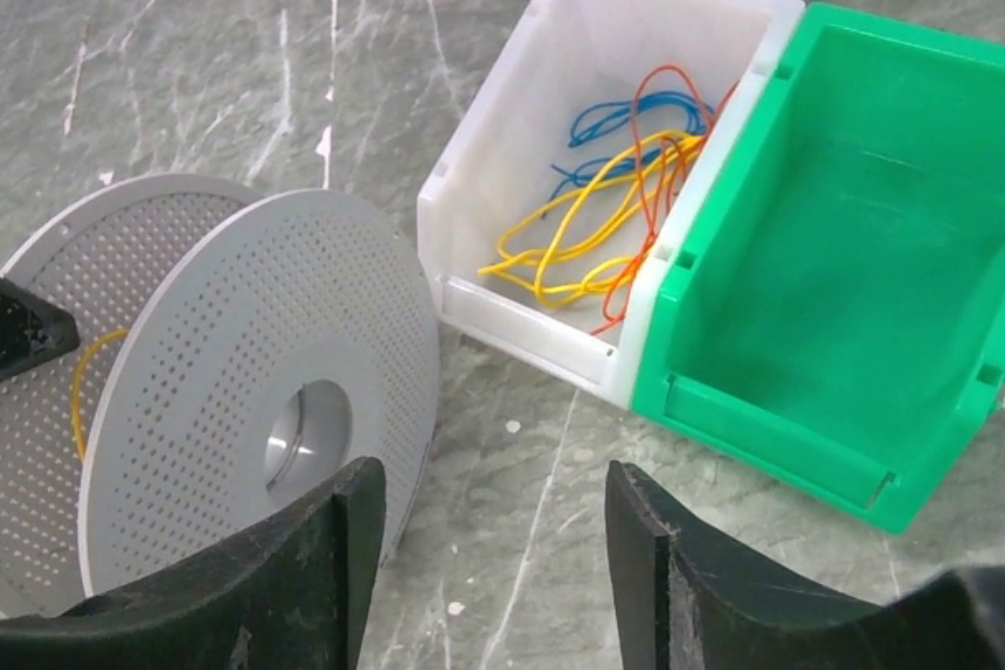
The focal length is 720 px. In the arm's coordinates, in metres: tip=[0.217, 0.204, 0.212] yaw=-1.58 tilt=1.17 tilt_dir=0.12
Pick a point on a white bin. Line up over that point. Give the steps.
White bin: pixel (533, 322)
Where the gripper would land: (643, 548)
Gap right in the picture ≈ -0.039 m
Gap up in the picture ≈ 0.100 m
Picture right, in the arm's axes = (cos(yaw), sin(yaw)) = (cos(-1.58), sin(-1.58)) = (-0.009, -1.000)
Picture up, in the arm's axes = (-sin(yaw), cos(yaw)) = (1.000, -0.009)
Move = gap right * picture right + gap up * picture up = -0.039 * (-0.009, -1.000) + 0.100 * (1.000, -0.009) = (0.100, 0.038) m
Target = tip + move = (0.217, 0.204) + (0.100, 0.038) = (0.317, 0.242) m
Length of the move = sqrt(0.100^2 + 0.038^2) = 0.107 m
Lined up before moving (within 0.02 m)? 0.107 >= 0.02, so no
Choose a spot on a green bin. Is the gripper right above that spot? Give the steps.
Green bin: pixel (865, 248)
Where the gripper would land: (643, 548)
Gap right in the picture ≈ 0.113 m
Gap up in the picture ≈ 0.137 m
Picture right, in the arm's axes = (cos(yaw), sin(yaw)) = (cos(-1.58), sin(-1.58)) = (-0.009, -1.000)
Picture up, in the arm's axes = (-sin(yaw), cos(yaw)) = (1.000, -0.009)
Move = gap right * picture right + gap up * picture up = 0.113 * (-0.009, -1.000) + 0.137 * (1.000, -0.009) = (0.136, -0.114) m
Target = tip + move = (0.217, 0.204) + (0.136, -0.114) = (0.353, 0.090) m
Length of the move = sqrt(0.136^2 + (-0.114)^2) = 0.177 m
Lined up (within 0.02 m)? 0.177 >= 0.02, so no
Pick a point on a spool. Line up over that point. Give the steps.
Spool: pixel (254, 380)
Where the gripper would land: (643, 548)
Gap right in the picture ≈ -0.105 m
Gap up in the picture ≈ 0.047 m
Picture right, in the arm's axes = (cos(yaw), sin(yaw)) = (cos(-1.58), sin(-1.58)) = (-0.009, -1.000)
Picture up, in the arm's axes = (-sin(yaw), cos(yaw)) = (1.000, -0.009)
Move = gap right * picture right + gap up * picture up = -0.105 * (-0.009, -1.000) + 0.047 * (1.000, -0.009) = (0.048, 0.105) m
Target = tip + move = (0.217, 0.204) + (0.048, 0.105) = (0.265, 0.309) m
Length of the move = sqrt(0.048^2 + 0.105^2) = 0.115 m
Lined up before moving (within 0.02 m)? 0.115 >= 0.02, so no
